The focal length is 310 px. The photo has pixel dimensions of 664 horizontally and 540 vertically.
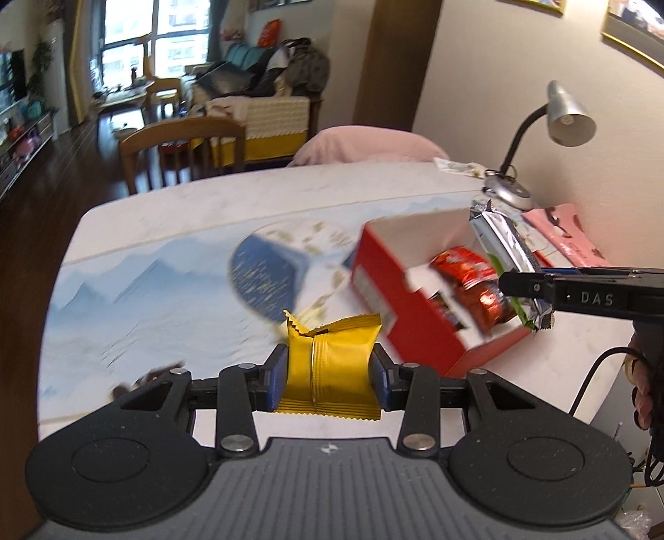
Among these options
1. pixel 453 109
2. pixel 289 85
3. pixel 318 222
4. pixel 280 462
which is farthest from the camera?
pixel 289 85

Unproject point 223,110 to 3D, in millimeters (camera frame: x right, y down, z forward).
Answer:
(-649, -1025, 1651)

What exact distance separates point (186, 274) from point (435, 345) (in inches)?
13.94

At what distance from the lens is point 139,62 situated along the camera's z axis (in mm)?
2974

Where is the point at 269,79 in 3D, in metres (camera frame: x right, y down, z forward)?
(-0.425, -1.398, 1.869)

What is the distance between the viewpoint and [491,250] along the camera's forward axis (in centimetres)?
23.5

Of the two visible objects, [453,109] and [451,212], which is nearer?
[451,212]

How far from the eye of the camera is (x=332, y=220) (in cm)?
57.6

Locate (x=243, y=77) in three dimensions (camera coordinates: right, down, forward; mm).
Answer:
(-699, -1625, 2103)

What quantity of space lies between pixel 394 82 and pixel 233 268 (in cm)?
242.6

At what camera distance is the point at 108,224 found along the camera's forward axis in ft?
1.594

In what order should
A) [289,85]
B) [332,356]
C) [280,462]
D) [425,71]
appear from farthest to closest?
[425,71], [289,85], [332,356], [280,462]

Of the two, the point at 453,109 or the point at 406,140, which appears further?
the point at 453,109

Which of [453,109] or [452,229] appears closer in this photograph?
[452,229]

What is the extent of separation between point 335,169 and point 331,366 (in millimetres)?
680

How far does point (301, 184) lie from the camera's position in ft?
2.167

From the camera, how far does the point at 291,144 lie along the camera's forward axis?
2034 millimetres

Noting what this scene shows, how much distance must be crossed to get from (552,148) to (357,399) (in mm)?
1079

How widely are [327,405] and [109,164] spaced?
3133 mm

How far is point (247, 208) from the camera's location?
0.569 metres

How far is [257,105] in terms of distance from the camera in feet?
5.706

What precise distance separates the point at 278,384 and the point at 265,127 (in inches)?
81.85

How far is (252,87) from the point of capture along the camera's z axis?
6.579 feet
